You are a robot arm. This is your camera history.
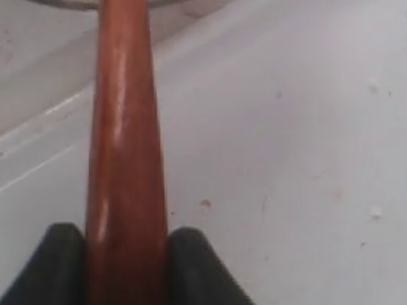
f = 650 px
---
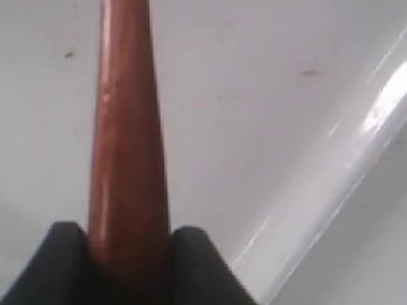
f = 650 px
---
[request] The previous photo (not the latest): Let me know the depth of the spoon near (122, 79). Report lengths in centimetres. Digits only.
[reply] 11.0
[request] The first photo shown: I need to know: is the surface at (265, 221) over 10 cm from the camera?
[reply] yes
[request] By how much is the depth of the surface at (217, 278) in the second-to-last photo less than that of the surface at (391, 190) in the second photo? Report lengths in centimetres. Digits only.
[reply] 14.7
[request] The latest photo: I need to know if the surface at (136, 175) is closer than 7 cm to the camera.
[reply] no
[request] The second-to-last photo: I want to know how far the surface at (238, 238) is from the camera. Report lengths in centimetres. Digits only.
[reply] 26.2
